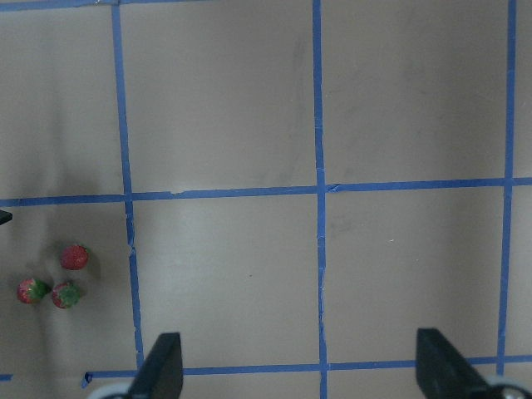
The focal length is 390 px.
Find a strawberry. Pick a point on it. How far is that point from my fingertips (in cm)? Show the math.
Where the fingertips would meet: at (296, 339), depth ≈ 16.0 cm
Strawberry: at (32, 290), depth ≈ 47.3 cm
Forward = object depth - fingertip depth = 47.3 - 16.0 = 31.3 cm
Right of the fingertips ≈ -30.2 cm
Down from the fingertips ≈ 5.2 cm
Straight-line distance = sqrt(forward^2 + right^2 + down^2) = sqrt(31.3^2 + (-30.2)^2 + 5.2^2) = 43.8 cm
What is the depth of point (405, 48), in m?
0.47
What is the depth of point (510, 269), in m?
0.49
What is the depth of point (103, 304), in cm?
50.1
